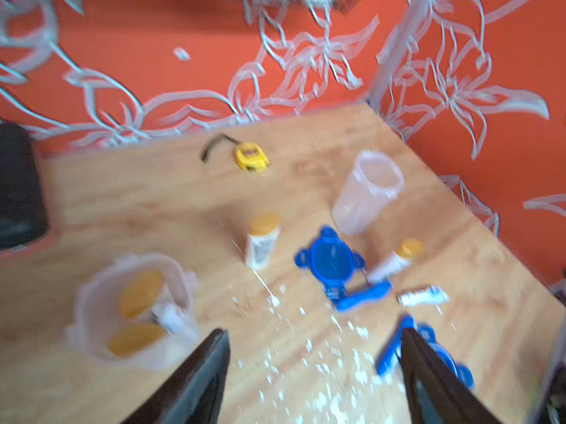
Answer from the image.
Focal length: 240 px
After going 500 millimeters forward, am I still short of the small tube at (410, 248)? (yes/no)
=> No
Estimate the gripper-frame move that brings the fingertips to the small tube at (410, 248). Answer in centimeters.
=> Right: 13.6 centimeters / down: 11.4 centimeters / forward: 21.2 centimeters
